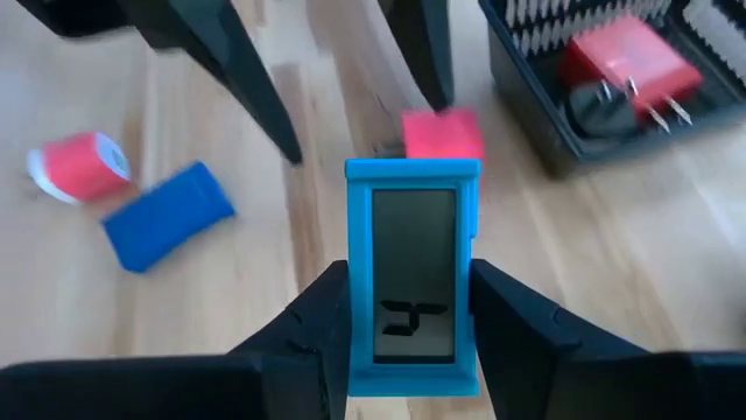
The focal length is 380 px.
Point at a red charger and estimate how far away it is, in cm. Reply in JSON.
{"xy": [620, 54], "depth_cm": 20.7}
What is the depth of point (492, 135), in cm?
22.8
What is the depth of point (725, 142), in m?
0.21
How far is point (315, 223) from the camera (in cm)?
21.4
